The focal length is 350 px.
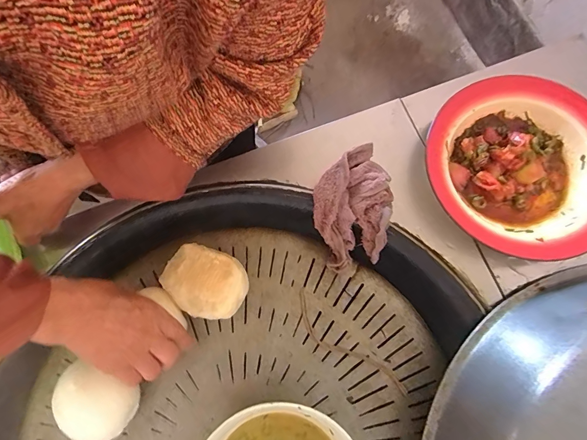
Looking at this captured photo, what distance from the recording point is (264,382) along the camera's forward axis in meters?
0.424

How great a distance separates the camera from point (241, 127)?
0.356m

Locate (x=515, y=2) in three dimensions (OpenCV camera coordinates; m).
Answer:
(0.676, -0.670, 1.140)

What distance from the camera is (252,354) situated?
430mm

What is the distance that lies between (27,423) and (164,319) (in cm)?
23.5

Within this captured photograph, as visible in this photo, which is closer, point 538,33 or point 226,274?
point 226,274

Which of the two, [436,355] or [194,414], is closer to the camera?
[194,414]

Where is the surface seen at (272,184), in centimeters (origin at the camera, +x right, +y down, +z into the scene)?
(-2.9, -4.7, 46.3)

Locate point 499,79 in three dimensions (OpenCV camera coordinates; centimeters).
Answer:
(26.6, -18.3, 48.1)

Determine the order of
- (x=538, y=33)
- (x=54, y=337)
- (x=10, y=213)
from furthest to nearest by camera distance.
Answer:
(x=538, y=33) > (x=10, y=213) > (x=54, y=337)

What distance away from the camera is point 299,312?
1.471 feet

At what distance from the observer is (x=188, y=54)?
0.880 feet

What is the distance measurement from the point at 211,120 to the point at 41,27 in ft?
0.571

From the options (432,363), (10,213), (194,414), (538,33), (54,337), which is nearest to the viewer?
(54,337)

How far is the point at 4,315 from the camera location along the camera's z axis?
261 mm

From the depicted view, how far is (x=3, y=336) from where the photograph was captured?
0.260 meters

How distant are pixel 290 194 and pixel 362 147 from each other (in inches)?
4.21

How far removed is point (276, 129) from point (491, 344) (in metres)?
1.020

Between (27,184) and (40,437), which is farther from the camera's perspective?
(40,437)

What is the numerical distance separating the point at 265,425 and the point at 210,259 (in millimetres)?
185

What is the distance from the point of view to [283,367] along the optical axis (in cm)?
43.0

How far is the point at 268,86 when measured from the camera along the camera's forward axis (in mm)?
307

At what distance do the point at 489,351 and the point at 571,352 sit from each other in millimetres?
71
